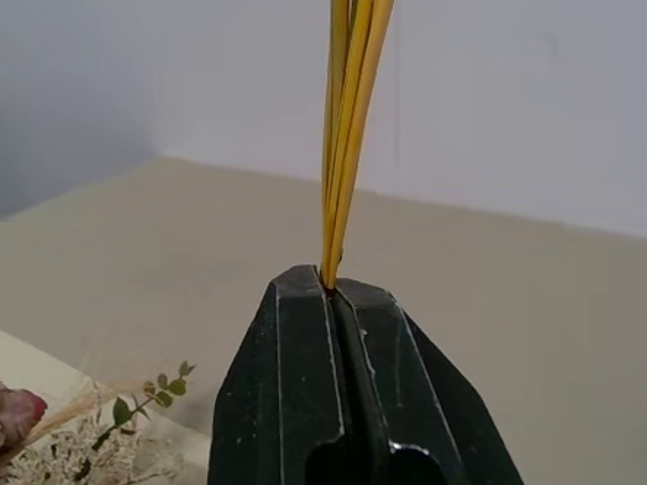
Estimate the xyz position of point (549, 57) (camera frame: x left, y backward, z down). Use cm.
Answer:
(-20.5, -53.5, -16.9)

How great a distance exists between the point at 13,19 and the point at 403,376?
1.015m

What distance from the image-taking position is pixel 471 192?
62.9 centimetres

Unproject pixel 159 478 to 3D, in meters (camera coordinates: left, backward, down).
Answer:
(0.090, -0.311, 0.130)

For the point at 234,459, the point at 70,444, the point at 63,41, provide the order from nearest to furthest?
the point at 234,459 < the point at 70,444 < the point at 63,41

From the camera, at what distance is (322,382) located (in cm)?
6.6

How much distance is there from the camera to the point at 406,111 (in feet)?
2.054

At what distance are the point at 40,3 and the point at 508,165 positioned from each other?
719 mm

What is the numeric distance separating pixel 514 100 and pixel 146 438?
452 millimetres

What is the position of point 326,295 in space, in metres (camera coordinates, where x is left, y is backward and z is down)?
(0.000, -0.080, 0.007)

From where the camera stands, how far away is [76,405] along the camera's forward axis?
300mm

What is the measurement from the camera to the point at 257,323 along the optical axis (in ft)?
0.255

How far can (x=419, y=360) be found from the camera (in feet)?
0.233

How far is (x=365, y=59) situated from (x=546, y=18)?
523 mm

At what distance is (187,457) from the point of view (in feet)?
1.095

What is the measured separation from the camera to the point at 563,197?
1.912 ft

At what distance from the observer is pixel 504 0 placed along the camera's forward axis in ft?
1.750

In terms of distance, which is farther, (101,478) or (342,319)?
(101,478)

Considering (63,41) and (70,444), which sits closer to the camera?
(70,444)

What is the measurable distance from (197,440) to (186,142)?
54.4 cm

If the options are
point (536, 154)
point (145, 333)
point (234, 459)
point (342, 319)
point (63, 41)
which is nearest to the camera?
point (234, 459)

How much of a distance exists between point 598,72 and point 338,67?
522 mm
